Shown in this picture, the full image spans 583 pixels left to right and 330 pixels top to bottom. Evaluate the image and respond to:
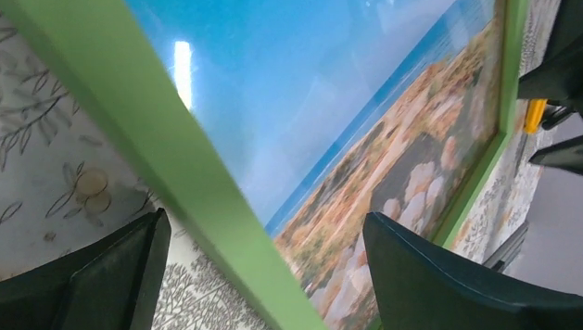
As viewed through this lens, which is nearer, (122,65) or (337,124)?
(122,65)

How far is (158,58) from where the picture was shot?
0.119m

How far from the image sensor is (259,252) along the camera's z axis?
182mm

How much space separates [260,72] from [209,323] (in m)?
0.122

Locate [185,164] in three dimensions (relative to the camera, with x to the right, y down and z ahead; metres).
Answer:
(-0.037, 0.000, 0.138)

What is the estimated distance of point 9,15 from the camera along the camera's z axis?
9.4 cm

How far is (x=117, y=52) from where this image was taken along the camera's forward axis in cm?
10.9

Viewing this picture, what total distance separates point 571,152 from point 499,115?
0.089m

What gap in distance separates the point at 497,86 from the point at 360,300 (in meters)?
0.254

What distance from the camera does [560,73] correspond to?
40.9cm

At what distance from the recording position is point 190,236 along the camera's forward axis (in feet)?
0.542

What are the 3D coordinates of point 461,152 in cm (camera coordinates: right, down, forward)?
(16.0, -1.2, 38.5)

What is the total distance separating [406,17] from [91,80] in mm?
187

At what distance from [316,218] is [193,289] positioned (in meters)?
0.084

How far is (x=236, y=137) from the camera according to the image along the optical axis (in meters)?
0.165

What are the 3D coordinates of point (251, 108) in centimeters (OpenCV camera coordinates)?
(-1.7, -2.3, 16.6)

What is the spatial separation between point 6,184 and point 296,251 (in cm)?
15.0

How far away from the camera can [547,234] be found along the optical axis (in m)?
0.924

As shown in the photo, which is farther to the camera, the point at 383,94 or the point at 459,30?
the point at 459,30

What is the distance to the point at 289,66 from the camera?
17.5 cm

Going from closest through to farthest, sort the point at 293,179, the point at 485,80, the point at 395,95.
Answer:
the point at 293,179
the point at 395,95
the point at 485,80

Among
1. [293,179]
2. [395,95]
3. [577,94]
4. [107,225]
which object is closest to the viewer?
[107,225]
